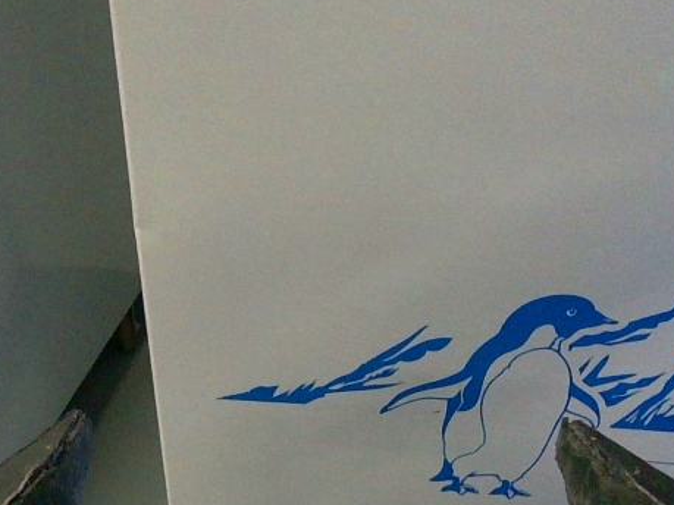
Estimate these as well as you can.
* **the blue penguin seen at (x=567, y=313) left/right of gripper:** right
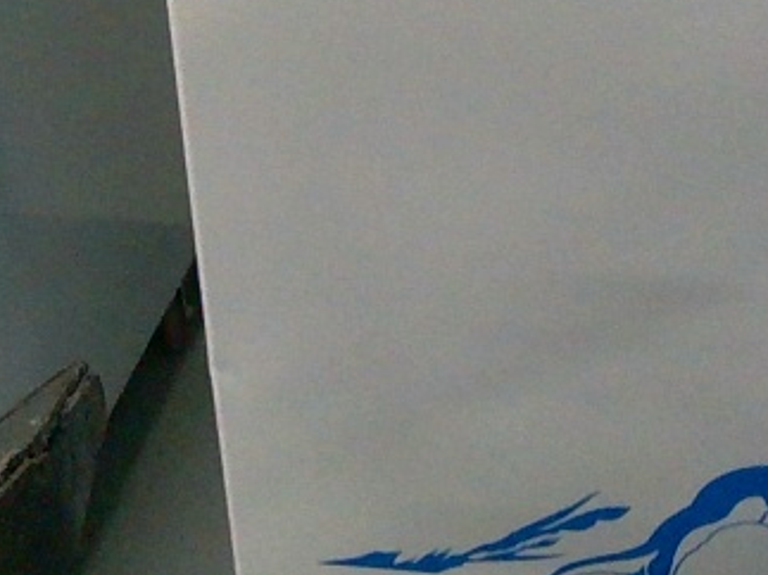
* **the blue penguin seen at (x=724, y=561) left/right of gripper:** right
